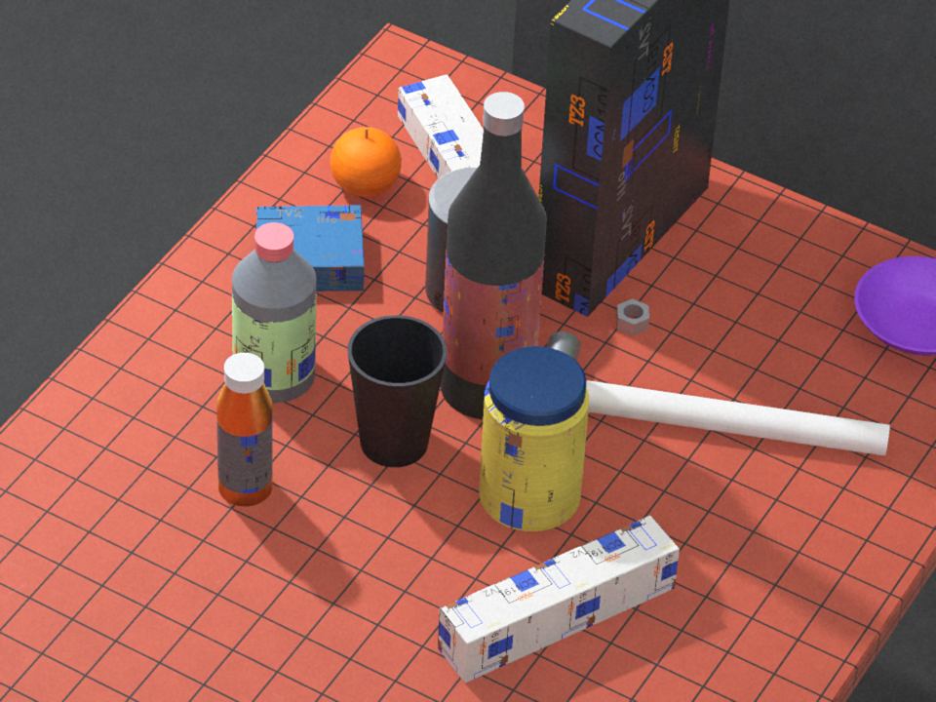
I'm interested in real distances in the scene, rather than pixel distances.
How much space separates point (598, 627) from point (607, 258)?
0.355 meters

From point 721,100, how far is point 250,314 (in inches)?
30.34

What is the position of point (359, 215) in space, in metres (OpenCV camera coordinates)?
(-0.090, -0.112, 2.972)

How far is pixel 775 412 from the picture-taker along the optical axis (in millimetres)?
2837

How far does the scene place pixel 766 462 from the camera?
2833 millimetres

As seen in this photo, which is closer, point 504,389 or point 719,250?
point 504,389

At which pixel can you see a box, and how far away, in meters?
(557, 599), 2.664 meters

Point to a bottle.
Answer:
[491, 261]

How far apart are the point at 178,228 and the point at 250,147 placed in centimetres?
15.4

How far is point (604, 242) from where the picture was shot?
2.897 m

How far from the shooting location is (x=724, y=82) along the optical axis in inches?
133.65

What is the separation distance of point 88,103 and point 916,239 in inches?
44.66

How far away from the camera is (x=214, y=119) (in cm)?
409.8

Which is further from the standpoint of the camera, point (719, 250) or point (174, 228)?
point (174, 228)

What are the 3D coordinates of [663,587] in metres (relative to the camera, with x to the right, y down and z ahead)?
(0.149, 0.180, 2.728)

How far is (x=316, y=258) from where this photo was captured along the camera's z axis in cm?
293.4

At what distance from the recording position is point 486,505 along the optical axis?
2.774 meters

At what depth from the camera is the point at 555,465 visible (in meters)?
2.716

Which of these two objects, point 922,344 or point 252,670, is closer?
point 252,670
